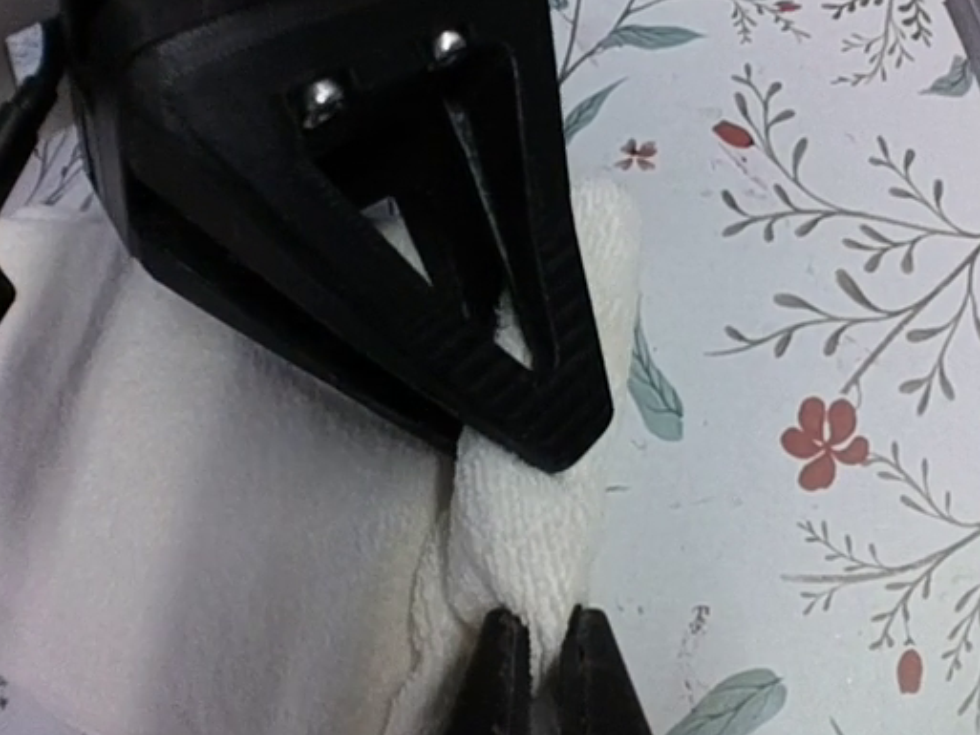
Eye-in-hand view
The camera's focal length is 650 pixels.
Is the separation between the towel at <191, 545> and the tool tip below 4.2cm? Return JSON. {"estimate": false}
